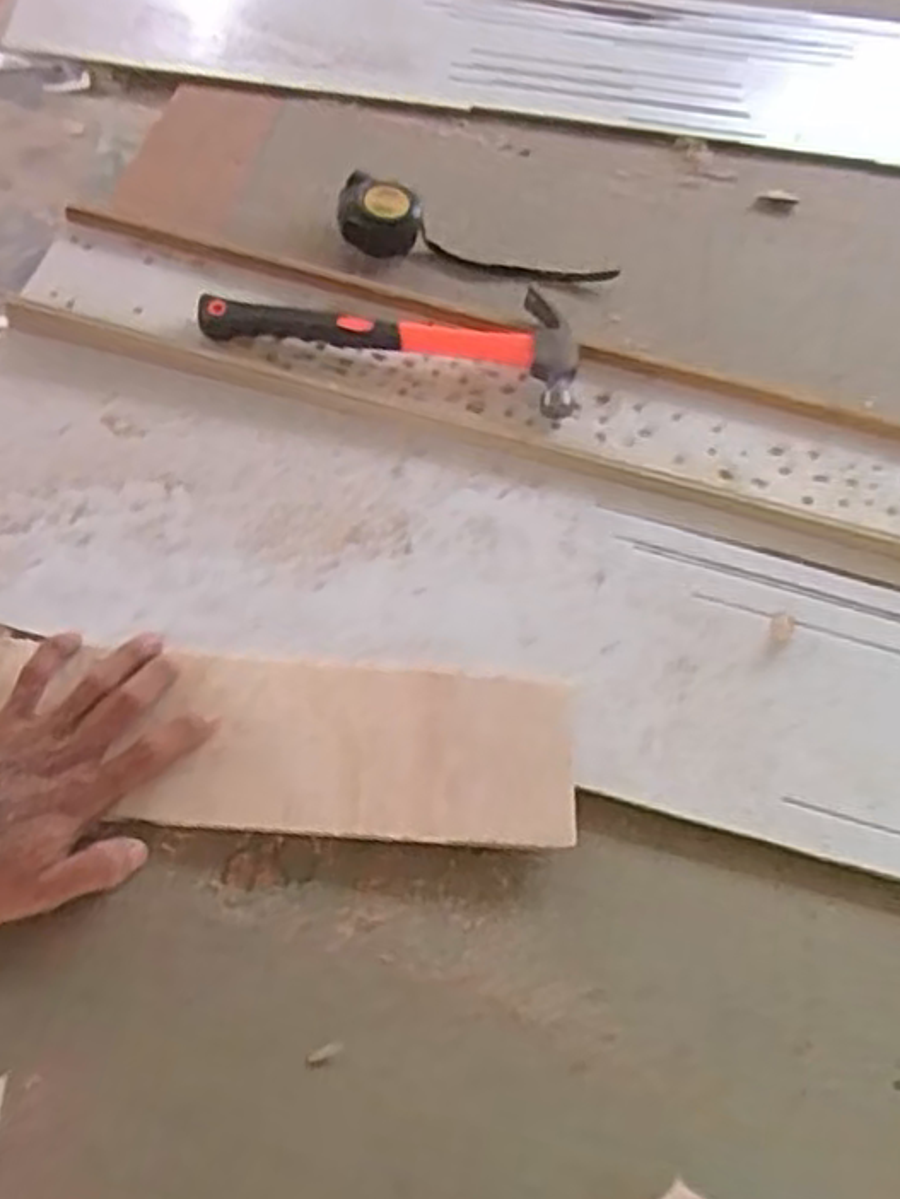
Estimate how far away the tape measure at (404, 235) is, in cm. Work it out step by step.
Edge pixels: (341, 186), (598, 287)
Physical span across the line of sight ≈ 21.2 cm
Span in pixels = √((598 − 341)² + (287 − 186)²) = 276 px
Focal length ≈ 1110 px
Distance from the camera = focal length × physical span ÷ span in pixels = 1110 × 21.2 ÷ 276 = 85.3 cm
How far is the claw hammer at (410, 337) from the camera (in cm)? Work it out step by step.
Edge pixels: (199, 297), (575, 385)
Physical span across the line of sight ≈ 27.7 cm
Span in pixels = √((575 − 199)² + (385 − 297)²) = 386 px
Distance from the camera = focal length × physical span ÷ span in pixels = 1110 × 27.7 ÷ 386 = 79.7 cm
